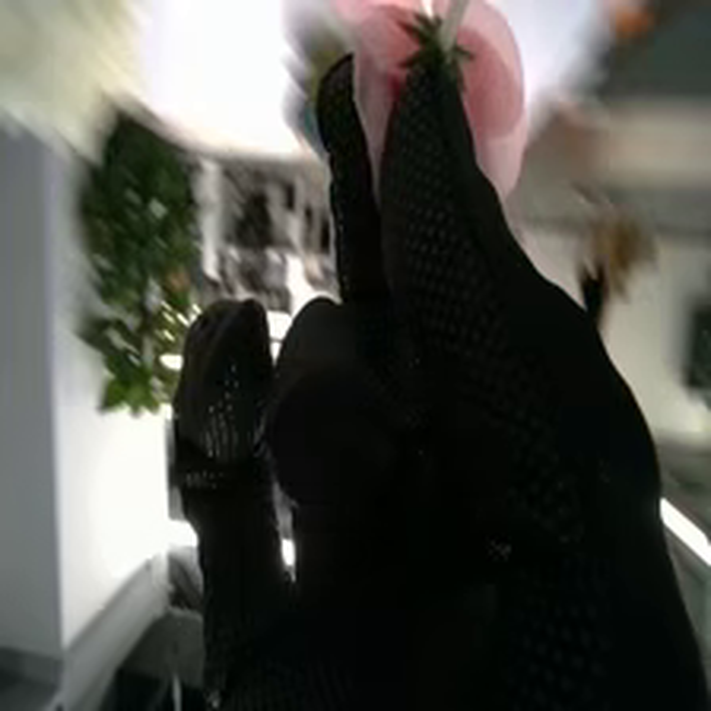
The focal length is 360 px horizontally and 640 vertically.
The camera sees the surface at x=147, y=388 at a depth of 2.261 m.
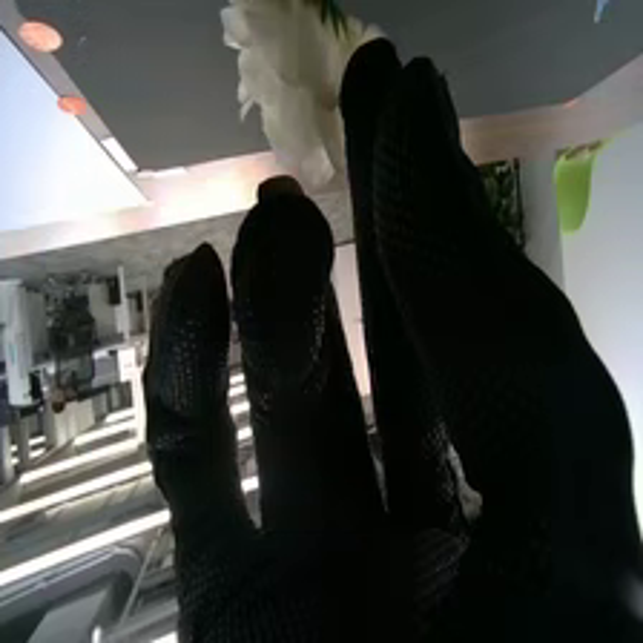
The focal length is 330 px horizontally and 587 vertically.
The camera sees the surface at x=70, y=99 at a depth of 0.162 m.
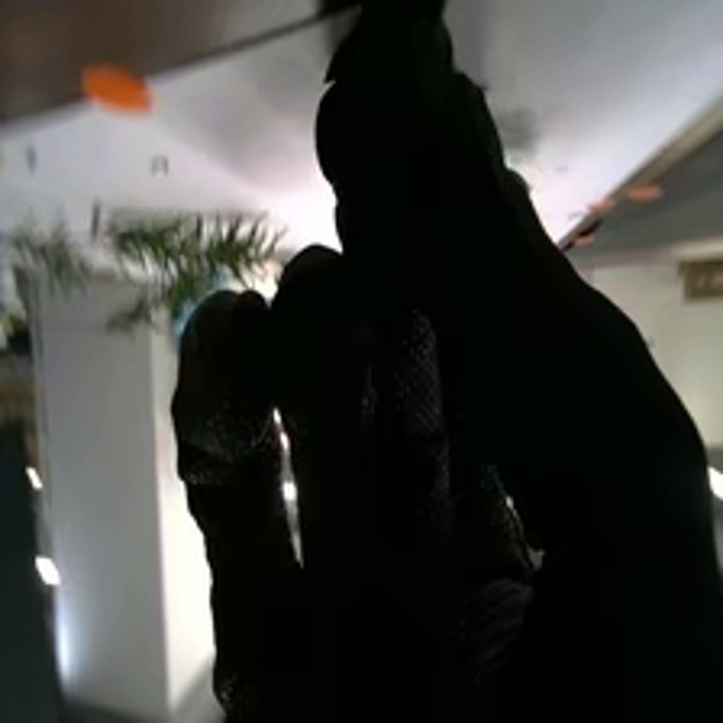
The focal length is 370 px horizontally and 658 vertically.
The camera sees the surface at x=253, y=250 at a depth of 0.183 m.
